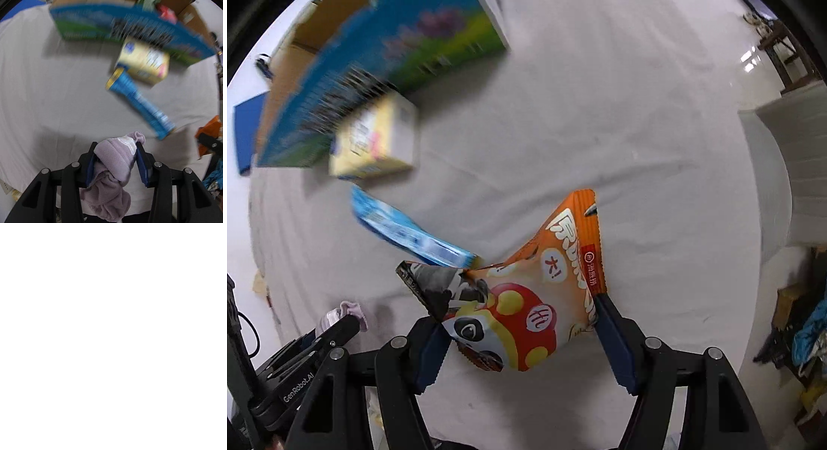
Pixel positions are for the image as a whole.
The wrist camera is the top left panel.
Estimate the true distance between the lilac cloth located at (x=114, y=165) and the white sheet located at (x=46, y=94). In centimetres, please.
around 21.2 centimetres
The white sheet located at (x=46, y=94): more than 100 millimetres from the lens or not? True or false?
true
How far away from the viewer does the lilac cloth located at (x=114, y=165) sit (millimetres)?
around 84 millimetres
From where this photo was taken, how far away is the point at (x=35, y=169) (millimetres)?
around 194 millimetres
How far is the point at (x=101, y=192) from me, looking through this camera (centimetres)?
around 7.3 centimetres
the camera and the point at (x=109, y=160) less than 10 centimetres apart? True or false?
true
